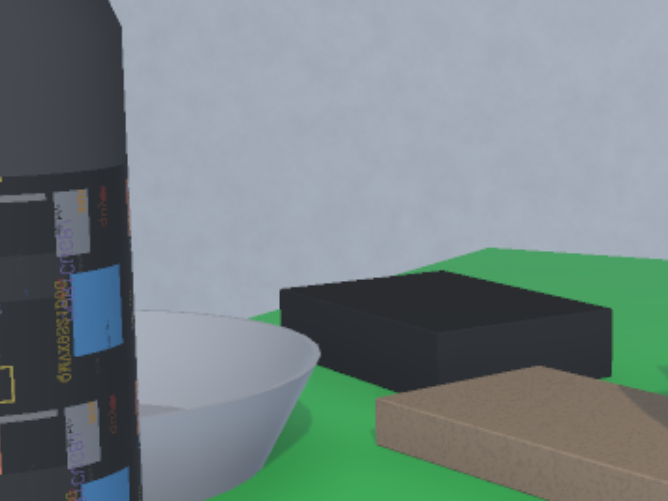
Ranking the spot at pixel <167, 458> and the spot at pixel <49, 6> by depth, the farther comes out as the spot at pixel <167, 458>.
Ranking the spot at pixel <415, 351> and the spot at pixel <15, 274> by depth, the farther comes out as the spot at pixel <415, 351>.
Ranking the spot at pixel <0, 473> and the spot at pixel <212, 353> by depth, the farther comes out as the spot at pixel <212, 353>.
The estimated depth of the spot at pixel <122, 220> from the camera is 436 mm.
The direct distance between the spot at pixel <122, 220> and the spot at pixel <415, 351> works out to 372 mm.
